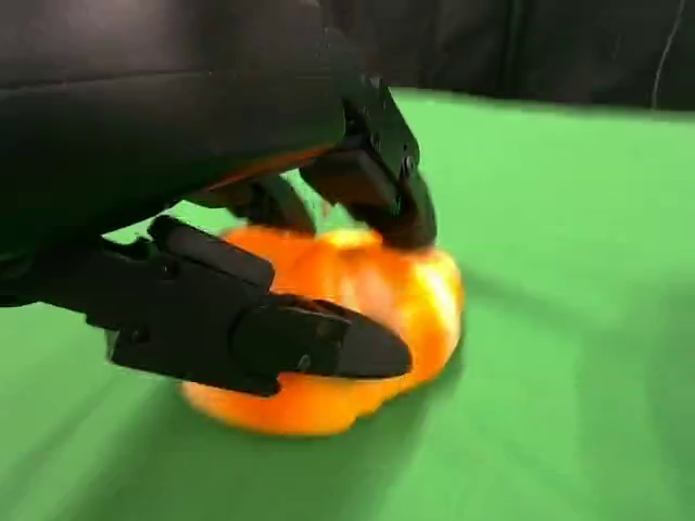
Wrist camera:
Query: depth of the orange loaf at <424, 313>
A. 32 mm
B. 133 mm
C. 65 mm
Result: B
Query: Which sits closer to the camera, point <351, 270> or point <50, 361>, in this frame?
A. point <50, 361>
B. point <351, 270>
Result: B
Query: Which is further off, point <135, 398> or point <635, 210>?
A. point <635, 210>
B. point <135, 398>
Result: A
